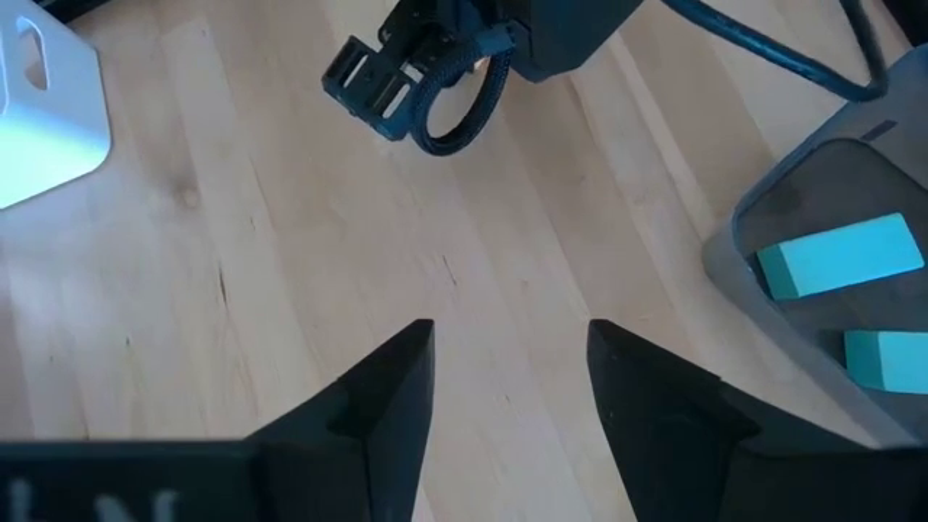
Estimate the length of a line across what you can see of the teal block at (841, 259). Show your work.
True span ≈ 3.0 cm
Edge pixels: (834, 230), (847, 285)
Span in the image = √((847 - 834)² + (285 - 230)²) = 57 px
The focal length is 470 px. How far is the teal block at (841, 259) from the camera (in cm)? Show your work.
Depth = focal length · true span / span in the image = 470 · 3.0 / 57 = 24.7 cm
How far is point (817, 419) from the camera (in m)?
0.26
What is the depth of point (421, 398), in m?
0.09
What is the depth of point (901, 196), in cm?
27.1
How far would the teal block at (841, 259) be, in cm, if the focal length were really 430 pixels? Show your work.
Depth = focal length · true span / span in the image = 430 · 3.0 / 57 = 22.6 cm
